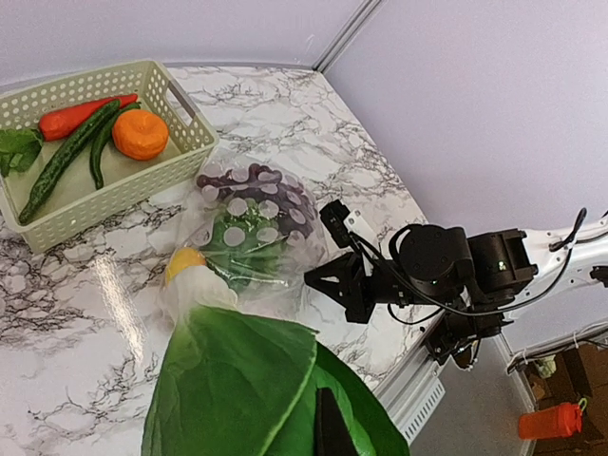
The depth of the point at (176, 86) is 16.6 in.
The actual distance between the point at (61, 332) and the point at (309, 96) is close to 28.2 in.
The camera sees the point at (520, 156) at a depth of 23.8 in.
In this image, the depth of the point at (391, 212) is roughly 27.8 in.
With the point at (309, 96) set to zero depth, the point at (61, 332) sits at -18.9 in.
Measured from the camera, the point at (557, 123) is 20.6 in away.
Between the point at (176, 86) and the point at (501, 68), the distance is 26.3 in.
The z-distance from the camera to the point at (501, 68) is 22.4 in.
